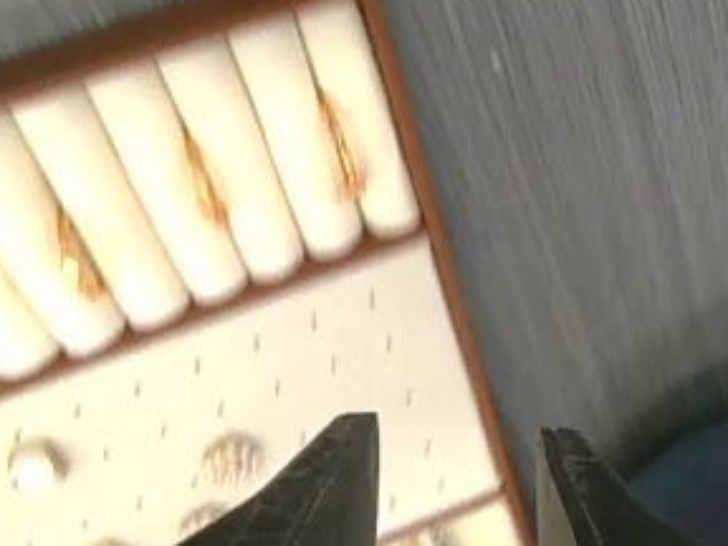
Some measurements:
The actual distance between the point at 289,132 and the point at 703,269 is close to 13.7 centimetres.
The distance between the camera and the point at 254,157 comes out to 21.4 centimetres.
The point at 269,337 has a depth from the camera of 23.6 centimetres.
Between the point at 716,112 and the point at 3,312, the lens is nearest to the point at 3,312.
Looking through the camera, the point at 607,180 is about 26.0 centimetres away.
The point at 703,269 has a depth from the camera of 28.2 centimetres.
